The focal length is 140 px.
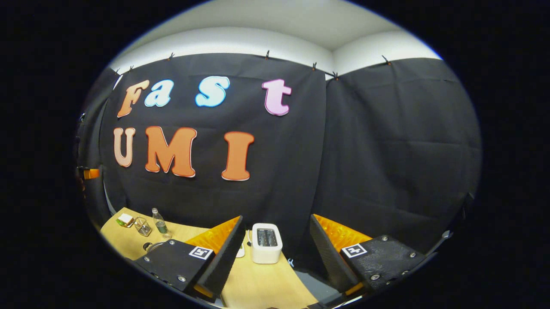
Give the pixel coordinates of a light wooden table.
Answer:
[258, 287]

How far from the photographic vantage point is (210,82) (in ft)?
1.948

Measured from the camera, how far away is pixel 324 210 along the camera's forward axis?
3.138 feet

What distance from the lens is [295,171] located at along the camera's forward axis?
0.844 meters

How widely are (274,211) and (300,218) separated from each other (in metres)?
0.238

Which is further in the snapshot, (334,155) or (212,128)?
(334,155)

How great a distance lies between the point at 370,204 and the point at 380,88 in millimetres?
847

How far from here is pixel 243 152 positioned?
28.41 inches

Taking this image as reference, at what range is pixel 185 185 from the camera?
2.148 ft

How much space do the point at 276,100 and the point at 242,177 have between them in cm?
54.0

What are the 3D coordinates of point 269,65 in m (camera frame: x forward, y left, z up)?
(0.699, 0.041, 0.671)

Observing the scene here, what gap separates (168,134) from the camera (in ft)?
1.874

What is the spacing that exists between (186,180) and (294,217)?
786 millimetres

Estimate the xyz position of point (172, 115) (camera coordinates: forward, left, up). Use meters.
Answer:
(0.555, 0.560, 0.262)

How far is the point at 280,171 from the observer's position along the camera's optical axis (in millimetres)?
812

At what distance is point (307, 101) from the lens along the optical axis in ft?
2.697

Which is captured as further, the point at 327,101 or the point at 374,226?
the point at 327,101
